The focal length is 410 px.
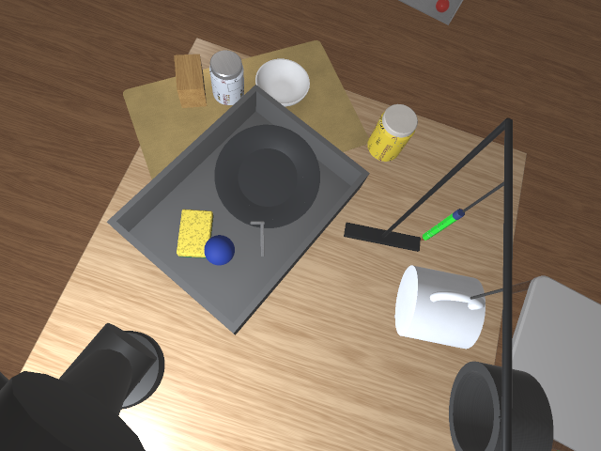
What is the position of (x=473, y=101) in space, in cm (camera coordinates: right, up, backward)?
(86.5, 62.1, -202.3)

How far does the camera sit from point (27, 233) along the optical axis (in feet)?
5.196

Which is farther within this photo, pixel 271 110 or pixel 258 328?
pixel 271 110

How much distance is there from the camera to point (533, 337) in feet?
3.965

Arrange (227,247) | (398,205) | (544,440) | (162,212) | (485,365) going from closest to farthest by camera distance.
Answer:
1. (544,440)
2. (485,365)
3. (227,247)
4. (162,212)
5. (398,205)

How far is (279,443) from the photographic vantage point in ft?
2.331

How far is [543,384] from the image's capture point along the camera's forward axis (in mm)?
1169

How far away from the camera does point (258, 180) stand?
2.612 ft

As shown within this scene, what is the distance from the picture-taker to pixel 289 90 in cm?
92.9

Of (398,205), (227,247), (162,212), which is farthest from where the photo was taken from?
(398,205)

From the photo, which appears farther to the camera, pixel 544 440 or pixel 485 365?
pixel 485 365

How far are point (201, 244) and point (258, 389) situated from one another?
286 mm

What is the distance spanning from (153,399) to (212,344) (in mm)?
134

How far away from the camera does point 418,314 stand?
465 millimetres

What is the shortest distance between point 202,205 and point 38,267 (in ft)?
3.609

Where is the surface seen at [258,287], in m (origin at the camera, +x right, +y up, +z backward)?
(-0.081, -0.121, -0.785)

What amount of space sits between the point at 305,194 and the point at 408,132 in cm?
23.5

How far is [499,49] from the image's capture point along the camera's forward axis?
2146mm

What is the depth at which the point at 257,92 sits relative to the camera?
83.7 cm

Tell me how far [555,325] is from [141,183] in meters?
1.231

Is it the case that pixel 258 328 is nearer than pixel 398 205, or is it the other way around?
pixel 258 328

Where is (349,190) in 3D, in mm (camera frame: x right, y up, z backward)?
(96, 69, -791)

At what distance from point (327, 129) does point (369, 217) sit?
224 millimetres
